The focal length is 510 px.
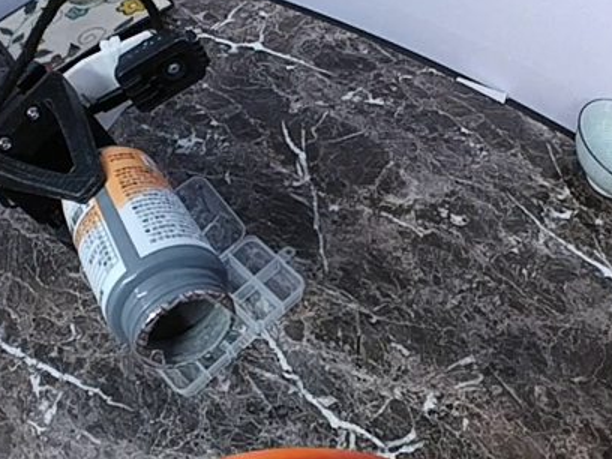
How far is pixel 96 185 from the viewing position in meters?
0.21

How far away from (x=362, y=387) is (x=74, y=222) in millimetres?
237

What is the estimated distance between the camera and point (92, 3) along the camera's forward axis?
614mm

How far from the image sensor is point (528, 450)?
0.33 m

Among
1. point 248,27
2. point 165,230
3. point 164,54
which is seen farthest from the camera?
point 248,27

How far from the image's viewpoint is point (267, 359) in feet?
1.22

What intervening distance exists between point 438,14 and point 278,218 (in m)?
0.30

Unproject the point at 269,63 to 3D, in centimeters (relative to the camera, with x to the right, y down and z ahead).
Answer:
(-4.1, -18.4, 55.2)

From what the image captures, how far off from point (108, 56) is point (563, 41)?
42.2 centimetres

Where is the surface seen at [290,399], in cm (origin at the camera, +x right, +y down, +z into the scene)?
(-1.1, 12.2, 35.6)

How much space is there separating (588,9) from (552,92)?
11.0 cm

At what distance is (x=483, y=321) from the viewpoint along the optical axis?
385mm

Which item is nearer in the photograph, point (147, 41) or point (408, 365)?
point (147, 41)

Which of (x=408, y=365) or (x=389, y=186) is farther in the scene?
(x=389, y=186)

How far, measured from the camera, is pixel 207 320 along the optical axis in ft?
0.65

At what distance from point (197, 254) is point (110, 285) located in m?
0.04

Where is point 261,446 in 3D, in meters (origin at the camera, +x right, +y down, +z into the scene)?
(-0.031, 0.151, 0.337)

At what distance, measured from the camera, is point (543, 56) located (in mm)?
477

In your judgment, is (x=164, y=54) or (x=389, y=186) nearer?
(x=164, y=54)

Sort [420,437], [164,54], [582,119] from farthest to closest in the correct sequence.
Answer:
[582,119] → [420,437] → [164,54]

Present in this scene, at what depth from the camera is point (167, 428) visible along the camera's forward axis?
343 mm

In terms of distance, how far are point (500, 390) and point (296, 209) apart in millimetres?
226

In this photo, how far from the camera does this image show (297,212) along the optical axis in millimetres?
444
